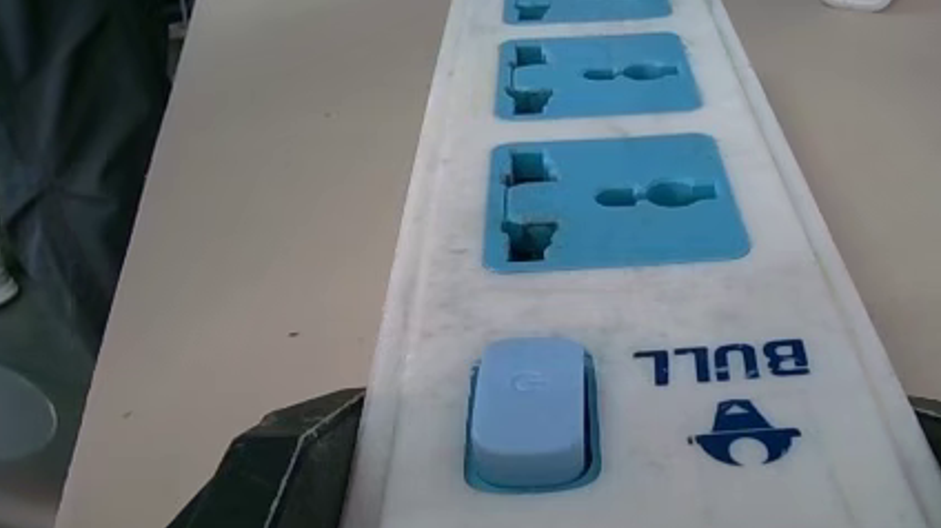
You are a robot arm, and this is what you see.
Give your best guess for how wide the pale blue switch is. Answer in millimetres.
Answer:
Roughly 11 millimeters
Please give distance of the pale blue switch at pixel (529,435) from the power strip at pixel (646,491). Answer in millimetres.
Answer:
Roughly 11 millimeters
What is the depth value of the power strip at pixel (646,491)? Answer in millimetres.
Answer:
Roughly 76 millimeters
